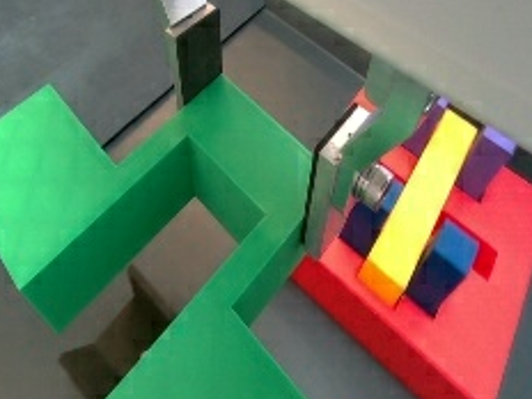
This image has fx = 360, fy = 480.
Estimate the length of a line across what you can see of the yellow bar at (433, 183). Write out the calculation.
Physical span ≈ 19.9 cm
Edge pixels: (376, 292), (466, 122)
Span in pixels = √((466 − 376)² + (292 − 122)²) = 192 px
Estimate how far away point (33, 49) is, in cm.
39.7
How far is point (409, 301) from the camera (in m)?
0.334
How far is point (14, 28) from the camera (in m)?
0.387
